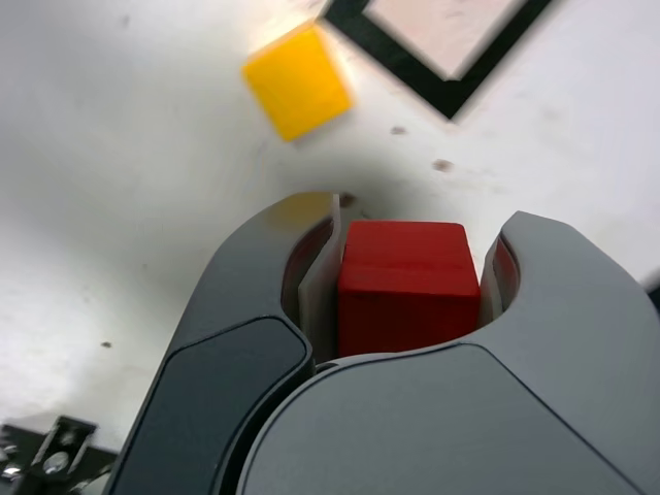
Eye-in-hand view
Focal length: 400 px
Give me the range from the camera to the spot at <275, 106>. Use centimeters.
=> 18.4 cm
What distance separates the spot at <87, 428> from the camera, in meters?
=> 0.371 m
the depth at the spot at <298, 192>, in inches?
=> 9.9 in
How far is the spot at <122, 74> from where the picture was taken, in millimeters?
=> 208 mm
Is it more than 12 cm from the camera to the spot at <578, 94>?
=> yes
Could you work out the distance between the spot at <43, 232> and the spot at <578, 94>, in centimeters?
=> 33.6 cm
